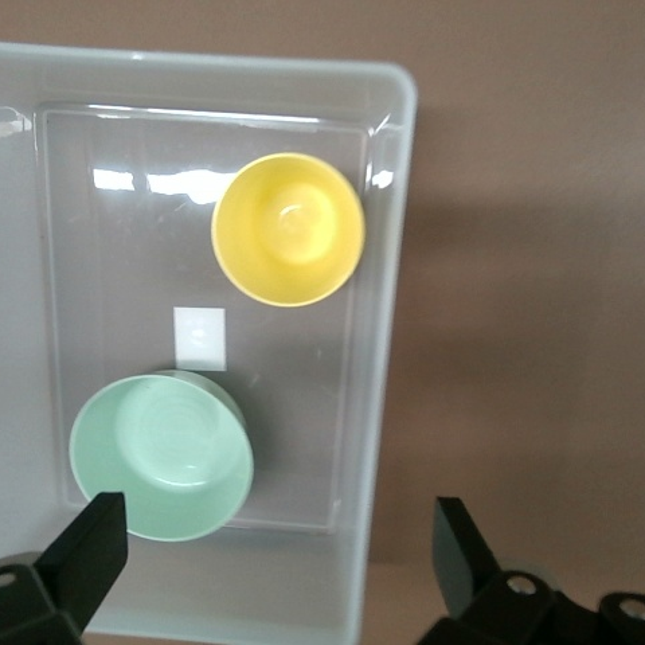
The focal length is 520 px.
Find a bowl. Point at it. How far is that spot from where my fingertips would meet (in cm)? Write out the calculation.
Where the fingertips would meet: pixel (281, 525), depth ≈ 16.4 cm
Bowl: pixel (160, 458), depth ≈ 38.9 cm
Ahead = object depth − fingertip depth = 38.9 − 16.4 = 22.5 cm
Right of the fingertips ≈ -10.5 cm
Down from the fingertips ≈ 3.5 cm
Straight-line distance = √(ahead² + right² + down²) = √(22.5² + (-10.5)² + 3.5²) = 25.1 cm
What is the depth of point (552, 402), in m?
0.37
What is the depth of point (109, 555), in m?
0.14
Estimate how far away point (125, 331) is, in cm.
36.9
